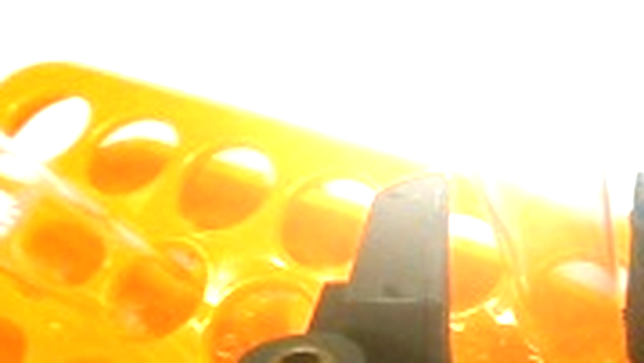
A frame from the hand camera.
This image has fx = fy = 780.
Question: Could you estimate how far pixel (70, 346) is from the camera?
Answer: Around 138 millimetres.

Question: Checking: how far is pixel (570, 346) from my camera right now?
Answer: 108 millimetres, roughly.

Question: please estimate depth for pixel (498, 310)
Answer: Somewhere near 116 millimetres.

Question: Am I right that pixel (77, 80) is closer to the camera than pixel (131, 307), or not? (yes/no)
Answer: no

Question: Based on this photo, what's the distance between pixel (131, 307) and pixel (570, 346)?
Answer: Approximately 74 millimetres.

